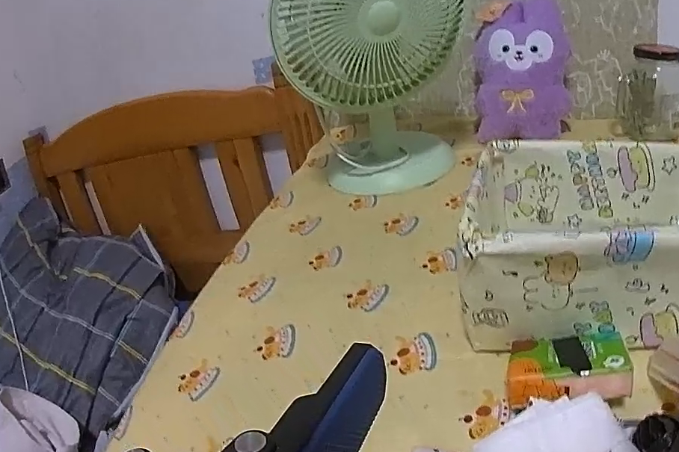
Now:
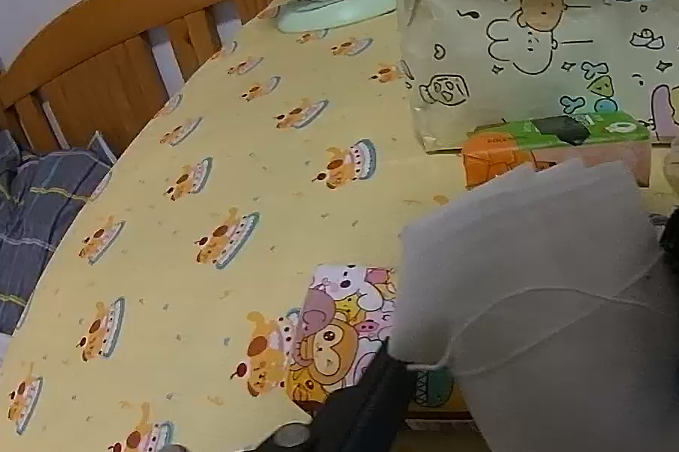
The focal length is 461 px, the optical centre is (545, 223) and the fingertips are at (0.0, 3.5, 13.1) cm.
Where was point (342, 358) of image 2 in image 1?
out of view
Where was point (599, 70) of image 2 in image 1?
[602, 306]
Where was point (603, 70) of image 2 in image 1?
[605, 306]
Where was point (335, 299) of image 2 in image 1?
out of view
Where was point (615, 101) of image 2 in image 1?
[613, 325]
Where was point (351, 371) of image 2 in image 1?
out of view
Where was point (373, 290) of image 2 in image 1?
out of view
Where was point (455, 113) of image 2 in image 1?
[498, 332]
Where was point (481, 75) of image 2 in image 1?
[518, 311]
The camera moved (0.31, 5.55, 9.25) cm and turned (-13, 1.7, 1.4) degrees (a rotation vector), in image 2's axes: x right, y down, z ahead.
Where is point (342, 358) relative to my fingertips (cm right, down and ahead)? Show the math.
Same point in image 1: out of view, so can't triangulate
Depth by eye ≈ 12.1 cm
Right of the camera ≈ -5.9 cm
Down from the camera ≈ 3.9 cm
Offset = (right, down, depth) − fingertips = (-5.9, 3.9, 12.1) − (0.0, 3.5, 13.1) = (-5.9, 0.4, -1.0) cm
Would the fingertips close on that exact spot? no
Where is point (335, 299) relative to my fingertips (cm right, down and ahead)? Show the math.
Same point in image 1: out of view, so can't triangulate
Depth by eye ≈ 13.4 cm
Right of the camera ≈ -6.7 cm
Down from the camera ≈ 2.4 cm
Offset = (right, down, depth) − fingertips = (-6.7, 2.4, 13.4) − (0.0, 3.5, 13.1) = (-6.7, -1.1, 0.3) cm
Would the fingertips close on that exact spot? no
